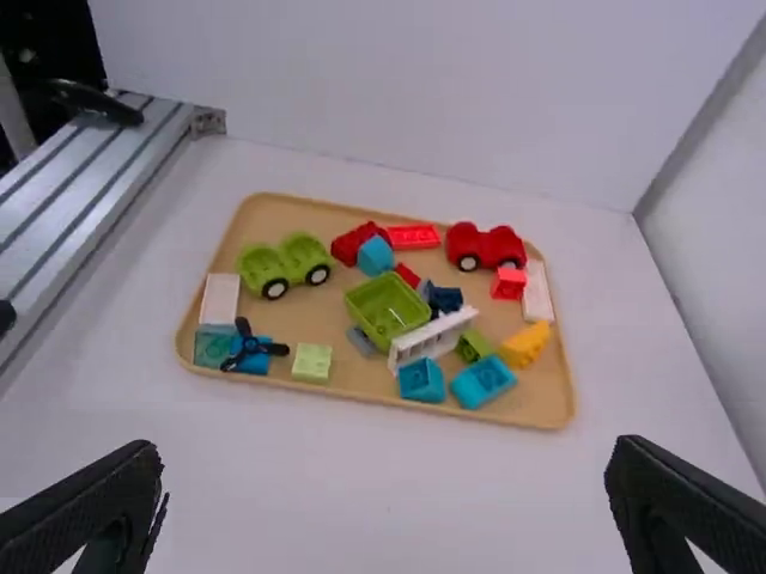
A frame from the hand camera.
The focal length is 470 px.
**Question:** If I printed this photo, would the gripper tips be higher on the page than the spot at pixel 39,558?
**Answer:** Yes

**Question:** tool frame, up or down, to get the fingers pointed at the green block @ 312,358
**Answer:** Down

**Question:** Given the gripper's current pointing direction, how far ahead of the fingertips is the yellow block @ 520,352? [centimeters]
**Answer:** 31.2 centimeters

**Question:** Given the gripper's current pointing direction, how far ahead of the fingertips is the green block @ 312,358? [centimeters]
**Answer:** 28.0 centimeters

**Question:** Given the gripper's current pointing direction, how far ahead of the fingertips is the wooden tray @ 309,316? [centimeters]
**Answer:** 34.6 centimeters

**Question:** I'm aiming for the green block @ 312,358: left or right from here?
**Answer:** Left

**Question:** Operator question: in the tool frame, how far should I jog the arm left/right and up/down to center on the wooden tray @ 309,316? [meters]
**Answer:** 0.078 meters to the left, then 0.156 meters down

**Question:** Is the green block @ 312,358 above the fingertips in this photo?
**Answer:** Yes

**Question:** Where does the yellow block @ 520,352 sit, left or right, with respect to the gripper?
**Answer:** Right

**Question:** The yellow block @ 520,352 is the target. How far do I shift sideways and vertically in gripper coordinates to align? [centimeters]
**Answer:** 12.8 centimeters to the right, then 17.6 centimeters down

